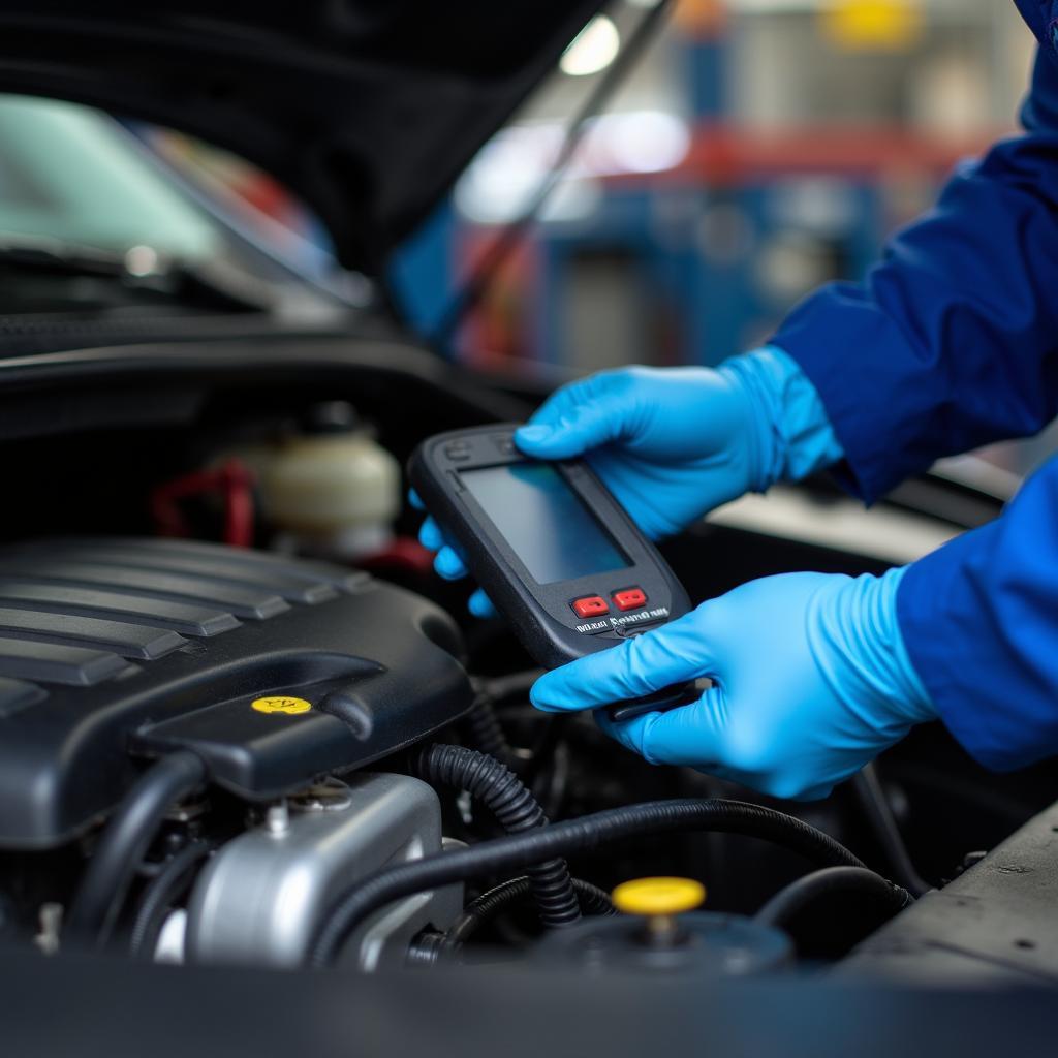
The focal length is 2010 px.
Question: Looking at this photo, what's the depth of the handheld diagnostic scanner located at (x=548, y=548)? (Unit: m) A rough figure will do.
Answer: 1.07m

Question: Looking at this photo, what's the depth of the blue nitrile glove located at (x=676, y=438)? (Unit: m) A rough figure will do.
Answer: 1.22m

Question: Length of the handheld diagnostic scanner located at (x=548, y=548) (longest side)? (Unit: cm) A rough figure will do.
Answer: 19cm

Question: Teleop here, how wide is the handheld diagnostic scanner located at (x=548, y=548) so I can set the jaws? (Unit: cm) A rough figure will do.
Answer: 9cm

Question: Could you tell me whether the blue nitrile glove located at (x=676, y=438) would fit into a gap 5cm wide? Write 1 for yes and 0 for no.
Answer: 0

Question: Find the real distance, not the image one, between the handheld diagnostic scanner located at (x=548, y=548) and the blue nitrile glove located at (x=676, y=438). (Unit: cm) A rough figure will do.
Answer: 18cm

